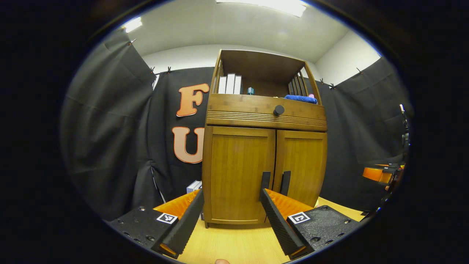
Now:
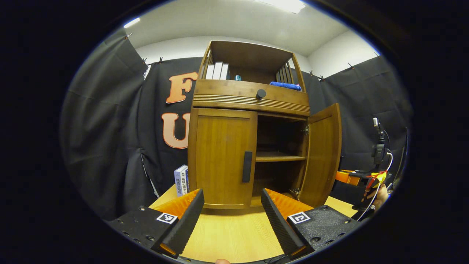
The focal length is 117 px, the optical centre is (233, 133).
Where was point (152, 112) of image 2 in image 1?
[162, 125]
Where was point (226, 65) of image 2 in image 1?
[239, 77]
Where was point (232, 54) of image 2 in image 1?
[243, 64]
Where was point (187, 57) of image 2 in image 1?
[196, 66]
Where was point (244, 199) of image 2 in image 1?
[258, 215]
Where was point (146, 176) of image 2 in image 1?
[155, 189]
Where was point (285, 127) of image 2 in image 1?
hidden
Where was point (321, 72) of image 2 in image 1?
[331, 79]
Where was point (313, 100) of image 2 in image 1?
[325, 110]
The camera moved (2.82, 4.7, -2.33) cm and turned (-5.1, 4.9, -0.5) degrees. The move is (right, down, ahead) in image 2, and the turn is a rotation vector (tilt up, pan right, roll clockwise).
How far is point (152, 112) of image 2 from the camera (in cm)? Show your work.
In image 1: (162, 125)
Lens distortion: too large to triangulate
Depth ≈ 88.0 cm
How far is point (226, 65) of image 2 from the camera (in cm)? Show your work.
In image 1: (239, 77)
Lens distortion: too large to triangulate
Depth ≈ 58.0 cm
